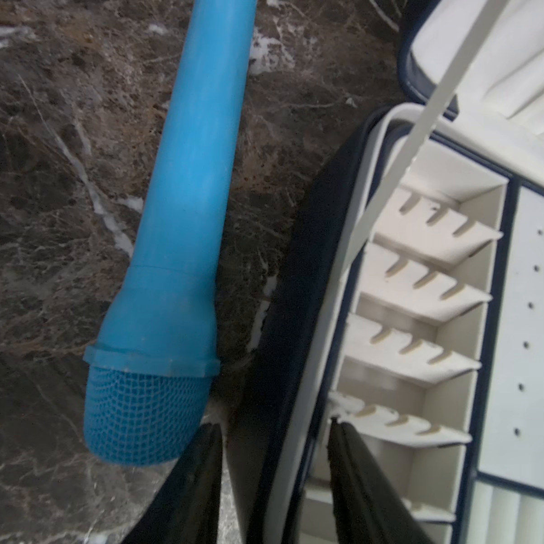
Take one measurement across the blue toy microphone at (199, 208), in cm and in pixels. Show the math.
Actual size ≈ 17.2 cm
Opposite edges: (120, 464), (248, 53)
Apparent size = sqrt((248 - 120)^2 + (464 - 53)^2) = 430 px
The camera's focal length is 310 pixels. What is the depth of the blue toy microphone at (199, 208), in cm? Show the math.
Distance = focal length * actual size / apparent size = 310 * 17.2 / 430 = 12.4 cm
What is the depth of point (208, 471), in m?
0.07
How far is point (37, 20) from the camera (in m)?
0.15
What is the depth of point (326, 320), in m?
0.09
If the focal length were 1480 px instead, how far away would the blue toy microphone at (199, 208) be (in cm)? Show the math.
Distance = focal length * actual size / apparent size = 1480 * 17.2 / 430 = 59.2 cm
